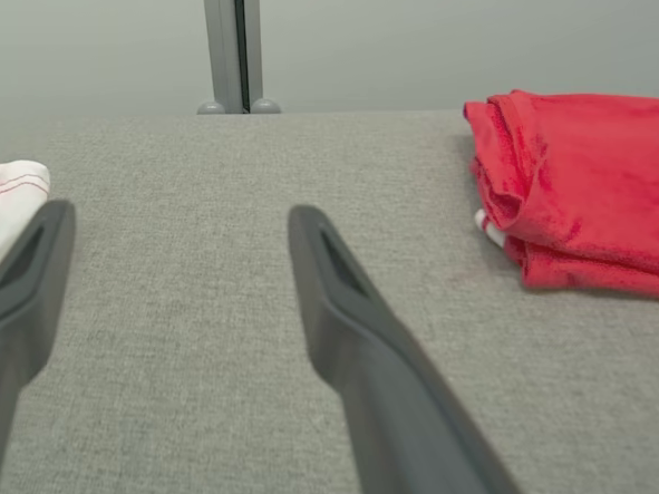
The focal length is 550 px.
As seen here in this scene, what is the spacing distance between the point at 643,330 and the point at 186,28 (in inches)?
22.41

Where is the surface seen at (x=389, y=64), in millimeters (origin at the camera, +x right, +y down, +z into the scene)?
(72, -222, 683)

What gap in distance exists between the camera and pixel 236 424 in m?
0.20

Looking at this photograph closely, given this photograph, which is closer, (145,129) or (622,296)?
(622,296)

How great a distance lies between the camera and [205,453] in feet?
0.61

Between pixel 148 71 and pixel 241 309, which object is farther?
pixel 148 71

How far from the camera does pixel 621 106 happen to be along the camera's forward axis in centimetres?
34.3

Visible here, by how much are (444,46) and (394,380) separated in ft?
2.16

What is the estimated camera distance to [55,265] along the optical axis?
0.277 feet

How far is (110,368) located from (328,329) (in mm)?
150

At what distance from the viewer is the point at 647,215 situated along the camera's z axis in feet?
0.89

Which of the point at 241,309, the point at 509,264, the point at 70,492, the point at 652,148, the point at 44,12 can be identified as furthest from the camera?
the point at 44,12

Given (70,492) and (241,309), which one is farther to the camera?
(241,309)

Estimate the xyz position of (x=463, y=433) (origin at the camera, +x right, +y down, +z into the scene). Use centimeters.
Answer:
(1.5, 2.2, 7.3)

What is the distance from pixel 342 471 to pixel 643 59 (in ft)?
2.21

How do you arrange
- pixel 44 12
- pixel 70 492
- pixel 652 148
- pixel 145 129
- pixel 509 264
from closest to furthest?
pixel 70 492 < pixel 509 264 < pixel 652 148 < pixel 145 129 < pixel 44 12

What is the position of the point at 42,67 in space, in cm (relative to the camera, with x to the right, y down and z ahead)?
(-37.6, -24.0, 65.3)

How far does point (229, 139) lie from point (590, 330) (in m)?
0.23

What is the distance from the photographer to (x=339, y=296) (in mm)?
90

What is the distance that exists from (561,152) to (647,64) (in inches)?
19.27

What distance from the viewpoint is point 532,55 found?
684 millimetres

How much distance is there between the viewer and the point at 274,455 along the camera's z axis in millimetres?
189

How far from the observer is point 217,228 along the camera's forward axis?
28.0cm
